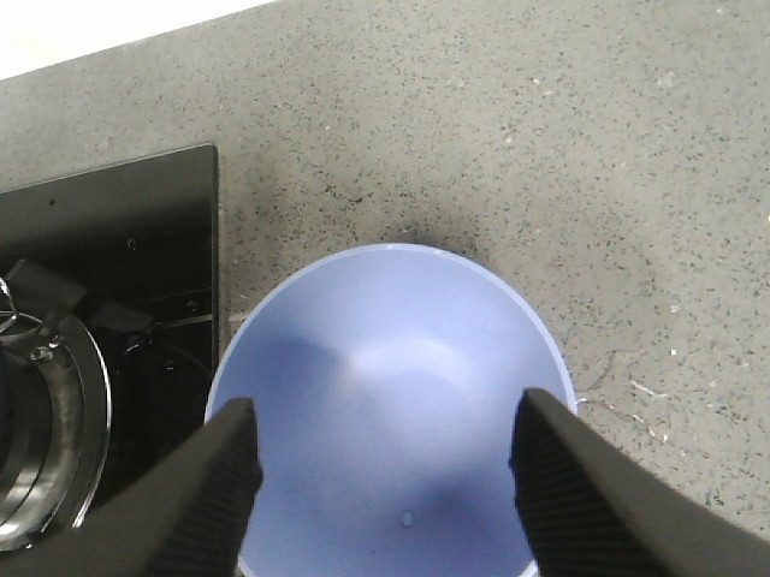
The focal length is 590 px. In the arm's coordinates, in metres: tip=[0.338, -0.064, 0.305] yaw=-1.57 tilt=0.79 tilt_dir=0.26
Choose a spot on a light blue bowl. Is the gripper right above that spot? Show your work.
Light blue bowl: pixel (386, 363)
Where the gripper would land: (487, 481)
Offset right in the image ≈ -0.047 m
Offset up in the image ≈ 0.060 m
Image right, in the arm's axes = (cos(yaw), sin(yaw)) = (cos(-1.57), sin(-1.57)) = (0.001, -1.000)
Image up, in the arm's axes = (-sin(yaw), cos(yaw)) = (1.000, 0.001)
Move = offset right × image right + offset up × image up = -0.047 × (0.001, -1.000) + 0.060 × (1.000, 0.001) = (0.060, 0.047) m
Goal = tip + move = (0.338, -0.064) + (0.060, 0.047) = (0.398, -0.017) m
Length of the move = √(0.060² + 0.047²) = 0.076 m
Lined up (within 0.02 m)? 0.076 ≥ 0.02, so no
